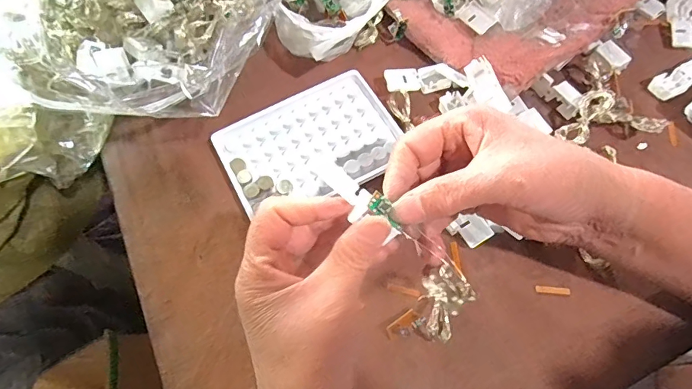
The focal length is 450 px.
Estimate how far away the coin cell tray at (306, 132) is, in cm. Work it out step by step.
Edge pixels: (231, 185), (388, 111)
True size ≈ 13.4 cm
Size in pixels = √((388 − 231)² + (185 − 111)²) = 174 px
Depth = focal length × true size / size in pixels = 450 × 13.4 / 174 = 34.7 cm
